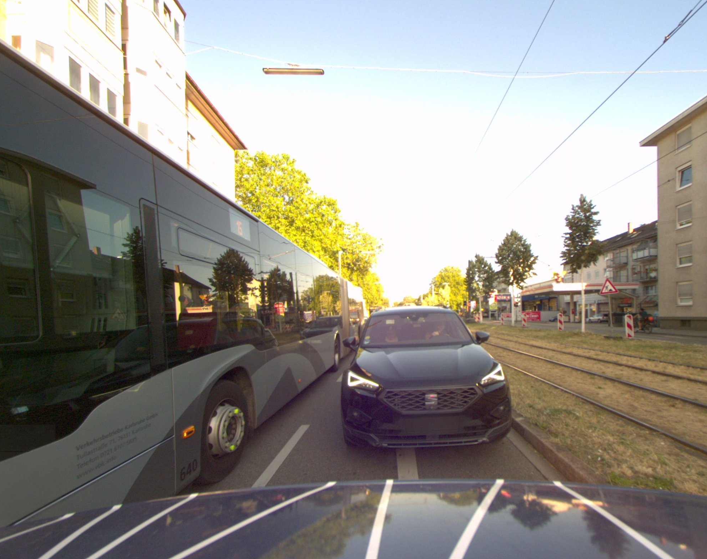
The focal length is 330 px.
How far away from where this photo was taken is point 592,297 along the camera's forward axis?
53.7 meters

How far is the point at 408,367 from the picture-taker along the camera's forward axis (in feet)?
11.6

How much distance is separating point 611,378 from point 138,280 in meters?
9.05

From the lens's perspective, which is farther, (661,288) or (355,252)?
(355,252)

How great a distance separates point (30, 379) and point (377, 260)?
48834 mm

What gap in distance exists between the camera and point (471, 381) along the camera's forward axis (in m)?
3.08

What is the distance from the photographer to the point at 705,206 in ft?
62.8

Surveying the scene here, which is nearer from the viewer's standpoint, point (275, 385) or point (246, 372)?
point (246, 372)

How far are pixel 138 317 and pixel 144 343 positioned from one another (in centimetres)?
17

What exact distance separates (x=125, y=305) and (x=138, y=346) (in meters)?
0.28

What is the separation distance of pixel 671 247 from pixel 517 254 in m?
10.4

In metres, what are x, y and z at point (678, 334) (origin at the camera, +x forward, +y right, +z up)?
(17.57, 20.12, -3.32)

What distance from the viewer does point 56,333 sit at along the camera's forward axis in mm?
1943

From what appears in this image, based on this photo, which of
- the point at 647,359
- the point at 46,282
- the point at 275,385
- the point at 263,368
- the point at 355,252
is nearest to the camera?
the point at 46,282

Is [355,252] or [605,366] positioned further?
[355,252]

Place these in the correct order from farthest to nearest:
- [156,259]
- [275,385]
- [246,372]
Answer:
1. [275,385]
2. [246,372]
3. [156,259]

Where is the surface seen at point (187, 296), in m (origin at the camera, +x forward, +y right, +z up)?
(7.03, -3.27, -0.40)

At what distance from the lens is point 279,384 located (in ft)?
15.1

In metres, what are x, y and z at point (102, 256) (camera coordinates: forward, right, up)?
(2.13, -1.44, 0.11)

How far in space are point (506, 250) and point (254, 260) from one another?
2630cm

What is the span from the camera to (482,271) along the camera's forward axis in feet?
113

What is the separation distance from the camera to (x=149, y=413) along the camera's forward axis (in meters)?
2.22

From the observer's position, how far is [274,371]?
4.47 meters
